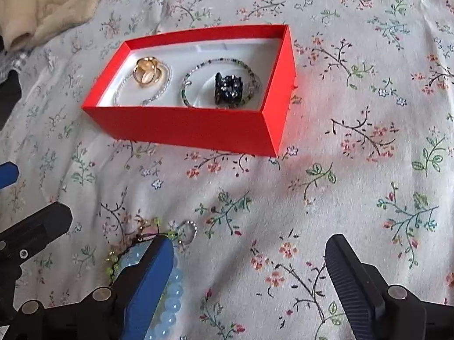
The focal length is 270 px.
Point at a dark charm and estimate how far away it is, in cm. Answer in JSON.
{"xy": [228, 86], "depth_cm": 19.3}
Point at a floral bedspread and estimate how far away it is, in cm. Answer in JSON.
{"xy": [446, 136], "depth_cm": 17.2}
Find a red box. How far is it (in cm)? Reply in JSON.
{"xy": [253, 132], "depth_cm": 18.3}
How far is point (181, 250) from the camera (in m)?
0.19
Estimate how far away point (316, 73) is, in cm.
23.2
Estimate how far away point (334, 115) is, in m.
0.21
